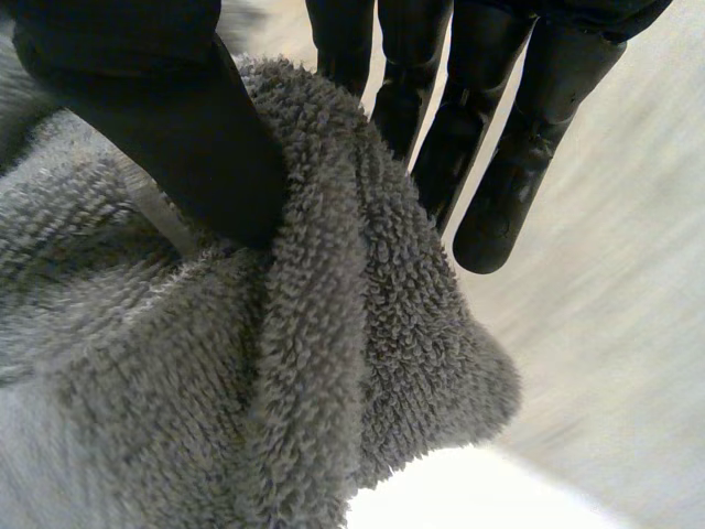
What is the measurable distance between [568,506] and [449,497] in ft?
0.498

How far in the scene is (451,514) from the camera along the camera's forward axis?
0.384 m

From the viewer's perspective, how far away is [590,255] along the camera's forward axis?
0.516m

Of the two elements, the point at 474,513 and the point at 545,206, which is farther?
the point at 545,206

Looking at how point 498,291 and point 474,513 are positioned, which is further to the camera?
point 498,291

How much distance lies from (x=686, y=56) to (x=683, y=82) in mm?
27

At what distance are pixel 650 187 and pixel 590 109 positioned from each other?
0.116 meters

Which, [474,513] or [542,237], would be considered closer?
[474,513]

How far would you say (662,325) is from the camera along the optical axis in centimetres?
47.8

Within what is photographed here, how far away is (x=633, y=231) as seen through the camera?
1.618ft

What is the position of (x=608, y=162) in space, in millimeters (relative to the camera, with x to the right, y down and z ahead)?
(306, -116, 507)

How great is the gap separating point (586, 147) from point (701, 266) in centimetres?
18.0

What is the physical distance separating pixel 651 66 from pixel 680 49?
0.029 metres

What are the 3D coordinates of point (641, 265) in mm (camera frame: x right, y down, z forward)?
(333, 5, 489)

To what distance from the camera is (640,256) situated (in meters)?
0.490

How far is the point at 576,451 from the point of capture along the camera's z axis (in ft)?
1.698

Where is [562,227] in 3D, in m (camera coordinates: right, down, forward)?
(0.263, -0.041, 0.532)

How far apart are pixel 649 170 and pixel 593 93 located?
11.4cm

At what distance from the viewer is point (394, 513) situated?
0.363 meters

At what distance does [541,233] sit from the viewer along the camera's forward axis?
544 millimetres

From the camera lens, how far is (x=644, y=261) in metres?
0.488
